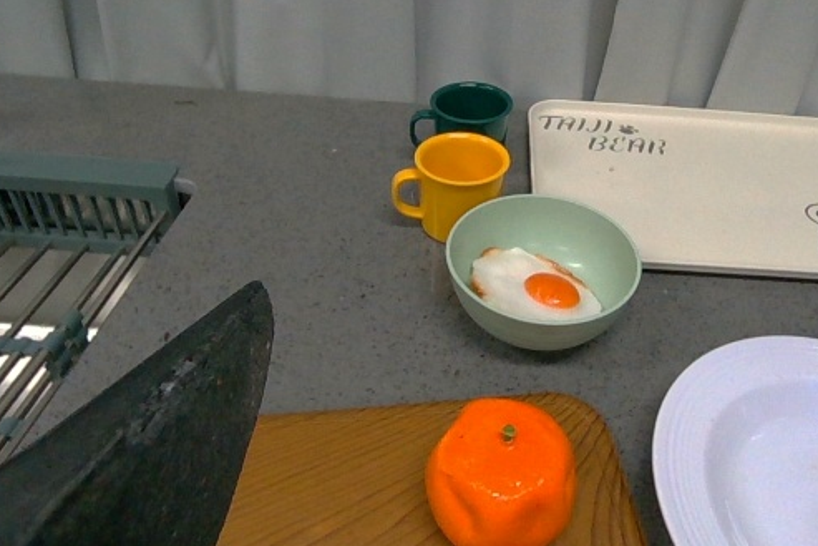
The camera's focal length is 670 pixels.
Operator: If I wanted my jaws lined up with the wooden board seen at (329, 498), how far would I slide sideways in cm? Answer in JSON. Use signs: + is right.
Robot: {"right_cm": -9.0}
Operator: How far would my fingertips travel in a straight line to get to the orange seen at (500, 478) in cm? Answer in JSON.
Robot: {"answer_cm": 23.4}
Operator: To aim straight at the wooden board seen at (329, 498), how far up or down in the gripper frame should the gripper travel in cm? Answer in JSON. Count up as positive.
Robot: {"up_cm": -24.9}
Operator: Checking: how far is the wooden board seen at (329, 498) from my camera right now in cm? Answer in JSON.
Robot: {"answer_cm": 34.7}
